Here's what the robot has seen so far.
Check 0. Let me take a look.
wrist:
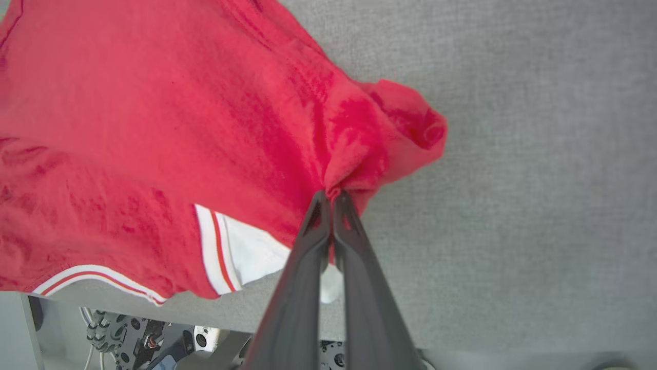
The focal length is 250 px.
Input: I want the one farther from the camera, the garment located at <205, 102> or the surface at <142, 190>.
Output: the surface at <142, 190>
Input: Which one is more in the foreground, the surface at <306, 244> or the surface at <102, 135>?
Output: the surface at <306, 244>
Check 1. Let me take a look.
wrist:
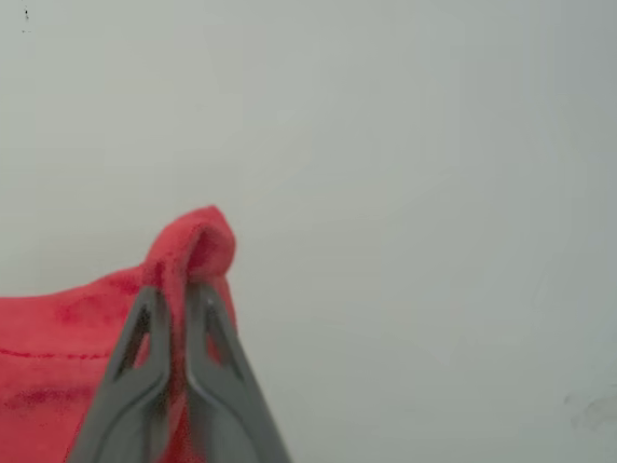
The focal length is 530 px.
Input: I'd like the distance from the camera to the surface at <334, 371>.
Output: ~25.2 inches
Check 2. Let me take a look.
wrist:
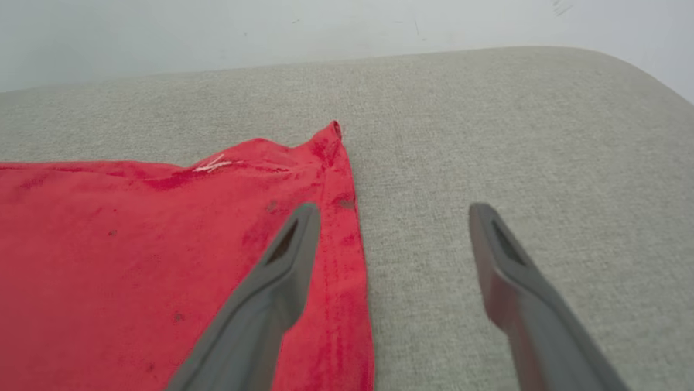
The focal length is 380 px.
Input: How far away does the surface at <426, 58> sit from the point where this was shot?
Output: ~13.9 inches
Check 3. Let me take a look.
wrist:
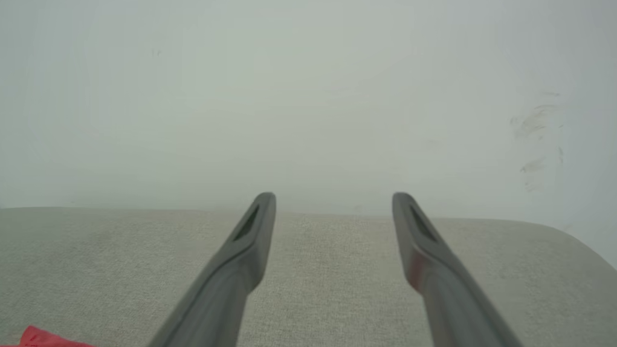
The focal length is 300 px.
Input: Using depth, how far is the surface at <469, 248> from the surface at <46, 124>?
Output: ~36.7 inches
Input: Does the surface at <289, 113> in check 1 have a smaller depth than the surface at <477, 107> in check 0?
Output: nope
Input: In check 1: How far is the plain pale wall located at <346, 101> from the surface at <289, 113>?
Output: ~2.2 inches
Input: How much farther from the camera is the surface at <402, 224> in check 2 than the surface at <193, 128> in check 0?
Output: 1.2 inches
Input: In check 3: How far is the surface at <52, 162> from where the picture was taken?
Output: ~30.3 inches
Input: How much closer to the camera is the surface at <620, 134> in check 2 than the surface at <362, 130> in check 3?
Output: 14.5 inches
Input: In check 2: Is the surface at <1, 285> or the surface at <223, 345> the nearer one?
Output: the surface at <223, 345>
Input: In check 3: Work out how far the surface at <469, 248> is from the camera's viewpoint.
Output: ~14.7 inches
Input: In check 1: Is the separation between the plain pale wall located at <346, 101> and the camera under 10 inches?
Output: nope
